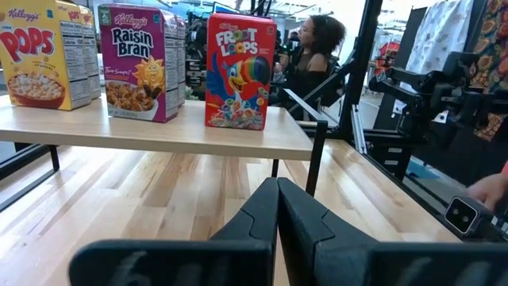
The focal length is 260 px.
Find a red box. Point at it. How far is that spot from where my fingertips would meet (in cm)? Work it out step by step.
Where the fingertips would meet: pixel (279, 190), depth ~ 11.0 cm
Red box: pixel (237, 71), depth ~ 28.8 cm
Forward = object depth - fingertip depth = 28.8 - 11.0 = 17.8 cm
Right of the fingertips ~ -3.0 cm
Down from the fingertips ~ -10.1 cm
Total distance = sqrt(forward**2 + right**2 + down**2) = sqrt(17.8**2 + (-3.0)**2 + (-10.1)**2) = 20.7 cm
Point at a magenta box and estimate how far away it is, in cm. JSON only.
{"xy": [140, 64], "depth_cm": 27.4}
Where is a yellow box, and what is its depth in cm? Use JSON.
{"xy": [40, 55], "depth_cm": 29.1}
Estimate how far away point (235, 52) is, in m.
0.280
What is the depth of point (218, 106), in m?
0.304
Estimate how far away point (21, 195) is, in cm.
38.9
